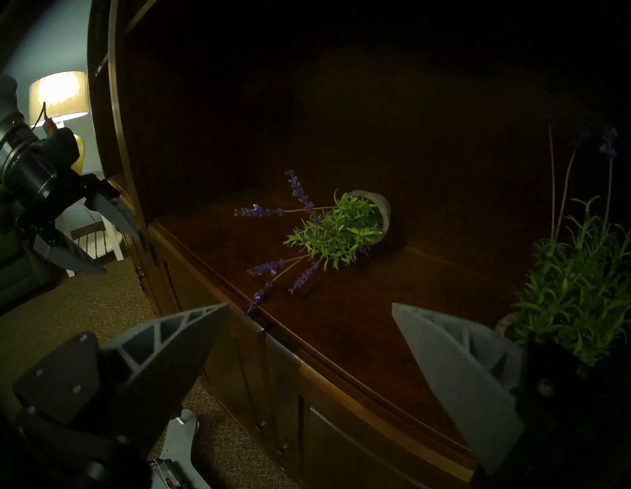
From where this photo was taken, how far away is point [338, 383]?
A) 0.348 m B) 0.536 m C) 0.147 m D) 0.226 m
D

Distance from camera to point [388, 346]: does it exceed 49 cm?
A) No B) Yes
A

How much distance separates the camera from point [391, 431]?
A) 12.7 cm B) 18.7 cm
B

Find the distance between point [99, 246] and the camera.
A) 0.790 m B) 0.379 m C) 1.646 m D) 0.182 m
C

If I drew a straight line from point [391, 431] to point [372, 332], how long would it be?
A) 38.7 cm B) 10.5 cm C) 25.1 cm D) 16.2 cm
B

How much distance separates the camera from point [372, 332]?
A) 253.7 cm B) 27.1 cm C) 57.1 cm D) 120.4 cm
B

